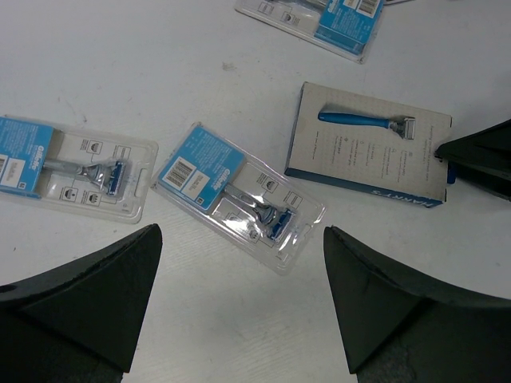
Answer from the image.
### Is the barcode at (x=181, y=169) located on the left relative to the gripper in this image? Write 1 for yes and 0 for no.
1

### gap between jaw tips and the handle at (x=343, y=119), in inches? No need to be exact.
11 in

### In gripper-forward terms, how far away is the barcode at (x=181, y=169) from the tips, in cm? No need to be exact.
17 cm

